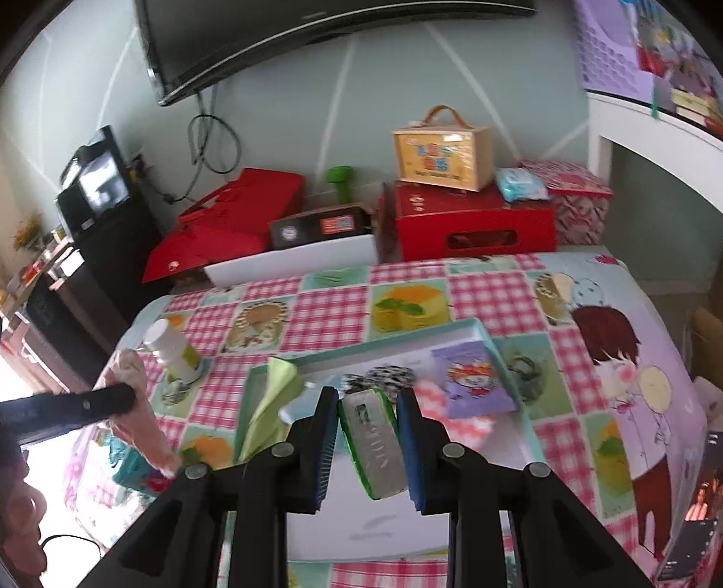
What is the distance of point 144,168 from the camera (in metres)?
0.749

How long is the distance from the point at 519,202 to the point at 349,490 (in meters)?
0.576

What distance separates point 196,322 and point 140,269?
1.515ft

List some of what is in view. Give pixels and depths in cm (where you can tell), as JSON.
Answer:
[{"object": "purple pouch", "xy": [476, 380], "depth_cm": 24.3}, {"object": "white shelf", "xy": [663, 144]}, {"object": "green cloth", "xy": [272, 402], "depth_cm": 28.5}, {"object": "tray", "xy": [461, 327], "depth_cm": 32.7}, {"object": "green tissue pack", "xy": [370, 442], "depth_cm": 10.2}]

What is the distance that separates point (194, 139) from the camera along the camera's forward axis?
69.0cm

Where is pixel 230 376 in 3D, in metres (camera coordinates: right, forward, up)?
(-0.193, 0.379, -0.117)

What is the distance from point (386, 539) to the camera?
0.181 metres

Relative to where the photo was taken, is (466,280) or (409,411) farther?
(466,280)

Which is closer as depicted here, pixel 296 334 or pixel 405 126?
pixel 296 334

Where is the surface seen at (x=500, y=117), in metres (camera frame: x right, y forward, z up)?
(0.351, 0.576, 0.462)

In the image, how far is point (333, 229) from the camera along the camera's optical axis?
1.758ft

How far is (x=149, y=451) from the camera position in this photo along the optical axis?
0.424ft

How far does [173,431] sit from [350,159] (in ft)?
2.398

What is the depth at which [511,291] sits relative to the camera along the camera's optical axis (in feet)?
1.243

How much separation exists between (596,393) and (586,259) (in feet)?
0.897

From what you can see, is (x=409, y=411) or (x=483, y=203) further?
(x=483, y=203)

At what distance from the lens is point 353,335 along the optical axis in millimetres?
386

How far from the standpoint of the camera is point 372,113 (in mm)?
634
